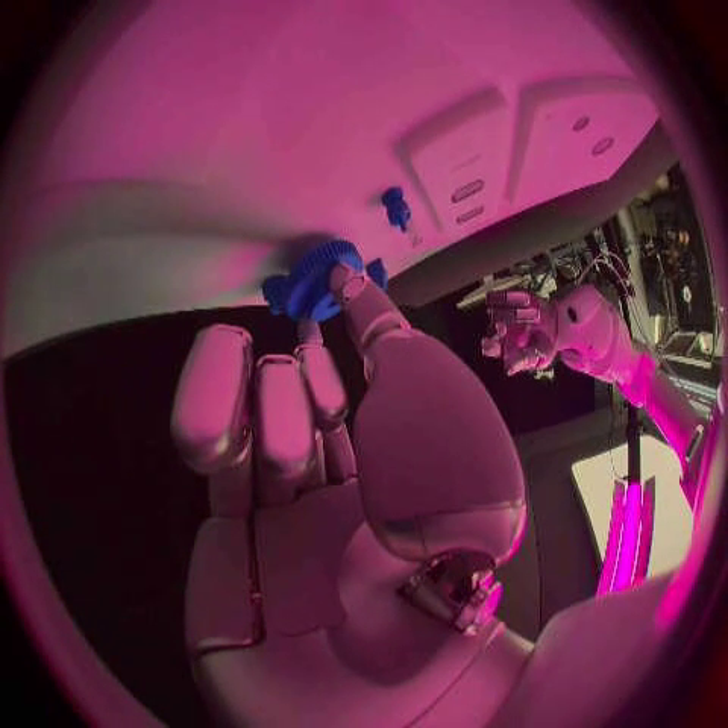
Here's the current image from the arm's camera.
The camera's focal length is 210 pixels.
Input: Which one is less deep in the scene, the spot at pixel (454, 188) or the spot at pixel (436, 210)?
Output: The spot at pixel (454, 188)
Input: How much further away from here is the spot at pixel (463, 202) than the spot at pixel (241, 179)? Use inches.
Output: 2.3in
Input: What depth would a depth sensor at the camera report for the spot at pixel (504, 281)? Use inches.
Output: 45.6in
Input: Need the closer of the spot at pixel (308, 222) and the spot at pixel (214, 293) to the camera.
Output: The spot at pixel (308, 222)
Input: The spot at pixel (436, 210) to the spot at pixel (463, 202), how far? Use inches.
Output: 0.9in
